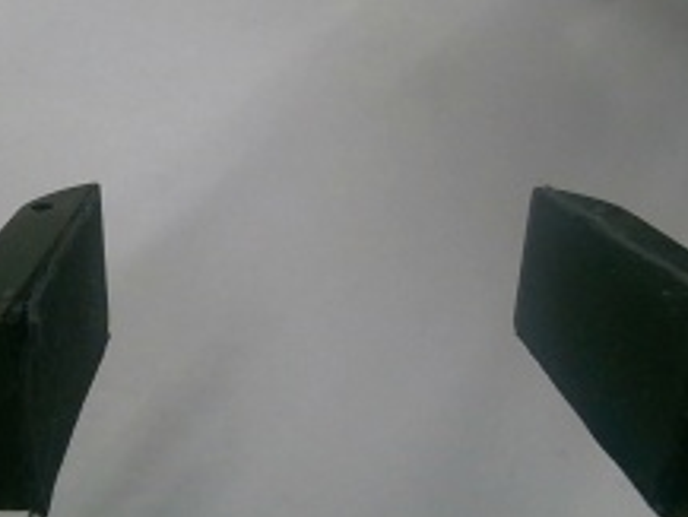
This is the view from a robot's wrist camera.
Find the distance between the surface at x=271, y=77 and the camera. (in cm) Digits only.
22.0
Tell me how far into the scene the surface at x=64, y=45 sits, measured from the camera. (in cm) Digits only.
19.6
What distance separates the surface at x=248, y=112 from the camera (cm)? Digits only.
21.0
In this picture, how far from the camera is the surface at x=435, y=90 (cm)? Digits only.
24.4
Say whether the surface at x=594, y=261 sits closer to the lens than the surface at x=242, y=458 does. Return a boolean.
True
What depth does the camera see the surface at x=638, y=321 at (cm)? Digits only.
8.9
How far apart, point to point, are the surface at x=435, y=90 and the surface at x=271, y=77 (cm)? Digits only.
6.0
